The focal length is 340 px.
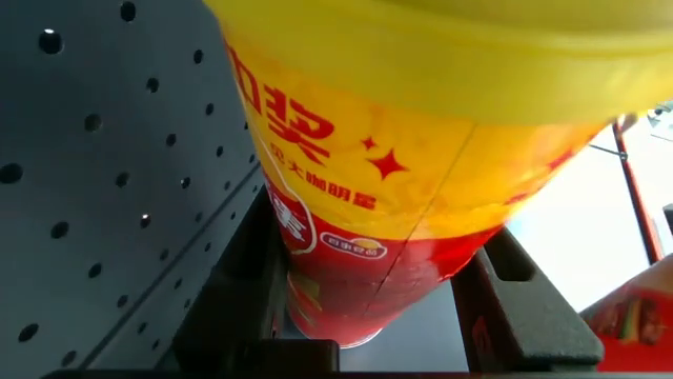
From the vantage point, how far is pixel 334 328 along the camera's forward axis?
0.119 m

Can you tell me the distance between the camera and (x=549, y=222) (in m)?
0.271

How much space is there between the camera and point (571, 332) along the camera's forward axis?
68mm

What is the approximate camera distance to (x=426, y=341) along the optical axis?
192 mm

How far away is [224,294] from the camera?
0.243 feet

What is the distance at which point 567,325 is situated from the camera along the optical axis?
0.226 feet

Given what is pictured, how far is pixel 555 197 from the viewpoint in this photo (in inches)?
11.56
